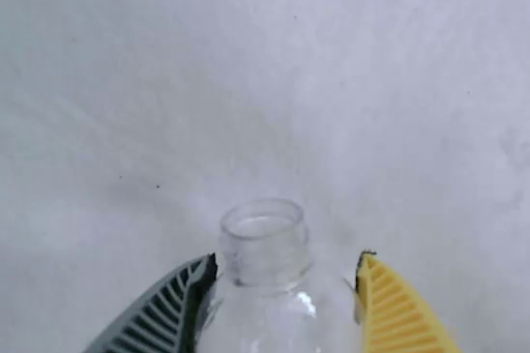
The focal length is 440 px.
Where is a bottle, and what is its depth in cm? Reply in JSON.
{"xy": [279, 339], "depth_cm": 9.6}
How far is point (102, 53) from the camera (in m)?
0.138
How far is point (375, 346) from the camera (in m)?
0.095
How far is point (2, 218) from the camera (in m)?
0.146
